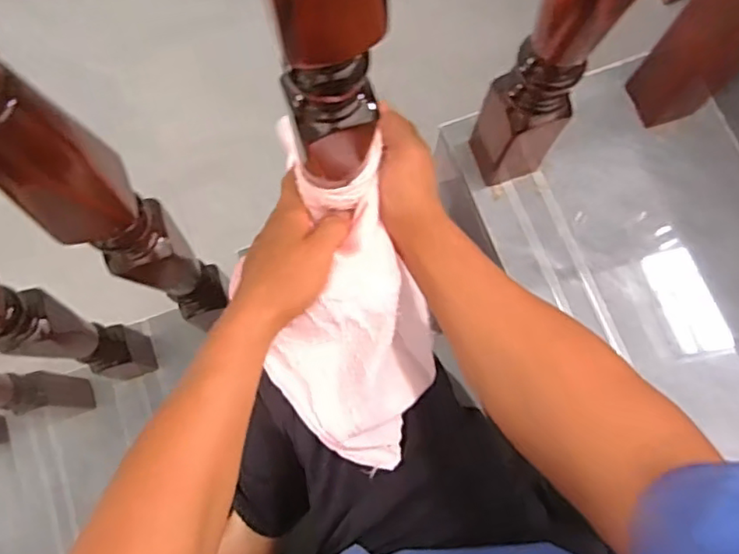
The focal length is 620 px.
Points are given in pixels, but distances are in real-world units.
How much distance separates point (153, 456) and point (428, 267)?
0.798 feet

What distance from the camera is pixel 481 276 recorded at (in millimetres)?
467

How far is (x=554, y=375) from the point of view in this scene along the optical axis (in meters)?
0.422

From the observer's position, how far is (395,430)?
54.1 centimetres

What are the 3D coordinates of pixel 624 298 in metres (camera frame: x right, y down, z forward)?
(0.238, 0.020, 0.594)

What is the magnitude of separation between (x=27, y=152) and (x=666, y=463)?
40.6cm

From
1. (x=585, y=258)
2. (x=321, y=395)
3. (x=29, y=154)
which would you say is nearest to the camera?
(x=29, y=154)

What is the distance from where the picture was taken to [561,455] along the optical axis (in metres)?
0.416

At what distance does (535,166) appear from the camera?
0.622 metres

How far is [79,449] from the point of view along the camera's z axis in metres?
1.020

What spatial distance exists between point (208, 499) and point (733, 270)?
20.05 inches

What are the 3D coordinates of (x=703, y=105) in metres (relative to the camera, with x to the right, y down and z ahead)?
(0.329, -0.169, 0.631)

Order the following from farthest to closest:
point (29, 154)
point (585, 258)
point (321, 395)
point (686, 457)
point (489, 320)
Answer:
point (585, 258), point (321, 395), point (489, 320), point (686, 457), point (29, 154)

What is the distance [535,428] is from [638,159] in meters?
0.336

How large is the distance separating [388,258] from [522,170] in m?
0.194

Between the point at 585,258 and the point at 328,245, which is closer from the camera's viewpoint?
the point at 328,245

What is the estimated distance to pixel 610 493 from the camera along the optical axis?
1.278 feet

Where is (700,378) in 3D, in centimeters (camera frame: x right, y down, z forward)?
(29.8, 9.2, 57.7)

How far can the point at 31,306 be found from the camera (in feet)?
1.864

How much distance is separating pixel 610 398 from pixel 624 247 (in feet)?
0.764

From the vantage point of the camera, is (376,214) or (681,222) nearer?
(376,214)

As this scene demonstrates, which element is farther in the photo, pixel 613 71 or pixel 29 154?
pixel 613 71

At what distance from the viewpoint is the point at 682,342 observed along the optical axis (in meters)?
0.584
